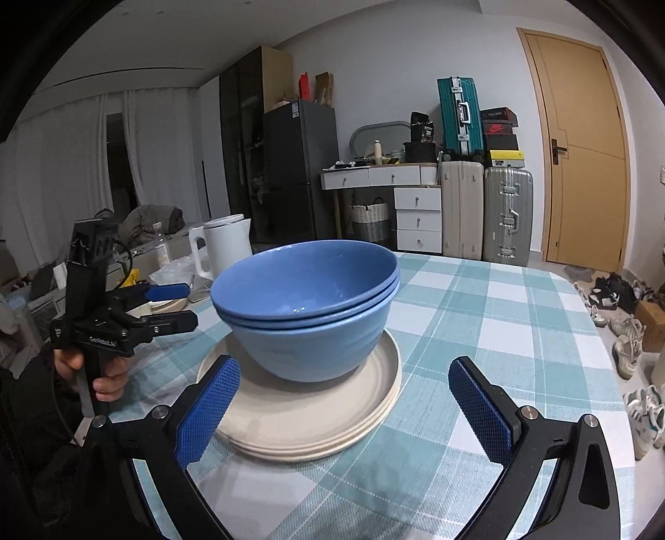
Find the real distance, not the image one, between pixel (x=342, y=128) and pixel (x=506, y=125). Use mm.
1765 mm

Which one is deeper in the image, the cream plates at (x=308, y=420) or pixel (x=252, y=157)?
pixel (x=252, y=157)

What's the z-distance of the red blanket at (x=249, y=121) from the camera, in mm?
I'd need a view that shows the red blanket, and this one doesn't.

